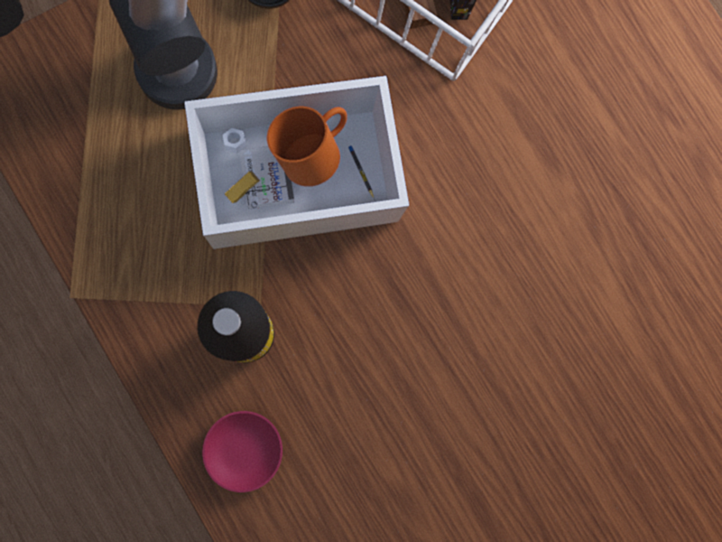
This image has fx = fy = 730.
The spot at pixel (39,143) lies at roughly 1163 millimeters from the camera.
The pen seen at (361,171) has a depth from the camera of 1187 millimeters.
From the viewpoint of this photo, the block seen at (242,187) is 1128 millimeters away.
